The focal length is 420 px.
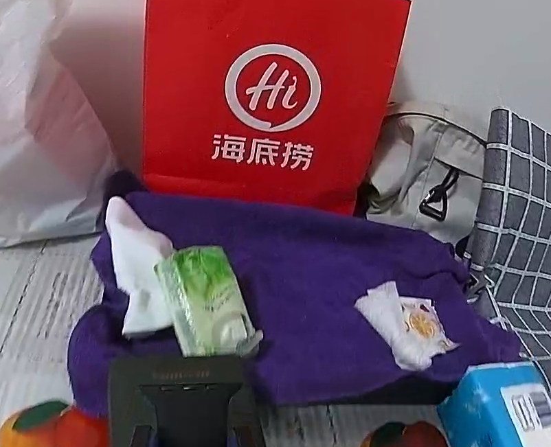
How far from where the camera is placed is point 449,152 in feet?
1.44

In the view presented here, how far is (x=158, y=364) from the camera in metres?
0.21

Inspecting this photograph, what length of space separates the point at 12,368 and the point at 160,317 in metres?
0.12

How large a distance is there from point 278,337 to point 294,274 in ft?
0.28

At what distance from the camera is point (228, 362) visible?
0.22m

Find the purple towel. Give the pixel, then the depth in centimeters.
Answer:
(336, 281), 40.1 centimeters

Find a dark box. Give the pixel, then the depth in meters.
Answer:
(178, 405), 0.111 meters

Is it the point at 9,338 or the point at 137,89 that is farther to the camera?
the point at 137,89

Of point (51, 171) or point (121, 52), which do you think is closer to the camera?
point (51, 171)

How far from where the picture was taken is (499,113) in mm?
394

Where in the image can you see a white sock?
(133, 268)

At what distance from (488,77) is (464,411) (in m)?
0.45

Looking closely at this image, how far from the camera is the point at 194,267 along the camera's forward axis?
0.28 m

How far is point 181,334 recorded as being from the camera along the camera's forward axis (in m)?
0.26

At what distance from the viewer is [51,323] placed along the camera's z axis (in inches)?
11.22

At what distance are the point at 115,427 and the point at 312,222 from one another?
0.994 feet

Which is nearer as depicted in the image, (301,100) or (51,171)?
(51,171)

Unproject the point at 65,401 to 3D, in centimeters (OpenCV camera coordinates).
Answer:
(-13.7, 11.3, 23.4)

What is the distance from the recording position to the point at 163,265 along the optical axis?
0.899 feet

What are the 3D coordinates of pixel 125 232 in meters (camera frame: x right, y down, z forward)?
(-0.110, 0.004, 0.301)
